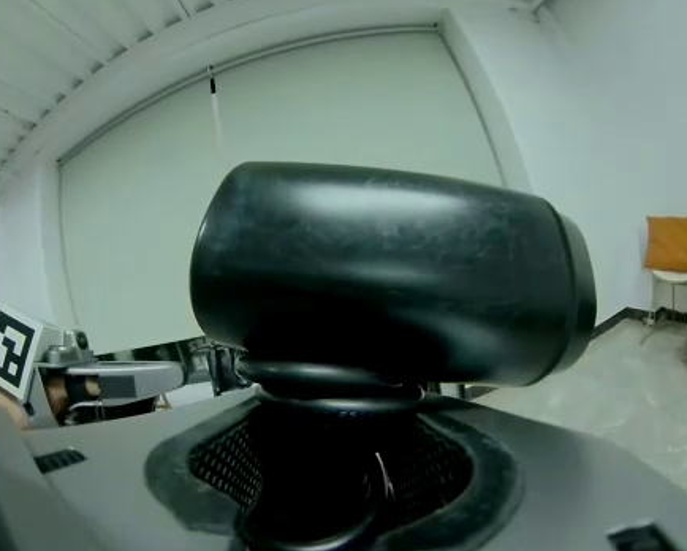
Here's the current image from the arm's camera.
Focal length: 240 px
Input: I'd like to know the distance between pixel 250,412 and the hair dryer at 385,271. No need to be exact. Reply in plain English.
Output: That's roughly 7 cm.
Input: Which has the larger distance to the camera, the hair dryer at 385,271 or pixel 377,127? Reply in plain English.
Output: Pixel 377,127, by depth.
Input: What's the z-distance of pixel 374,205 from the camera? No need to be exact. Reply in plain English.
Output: About 8 cm.
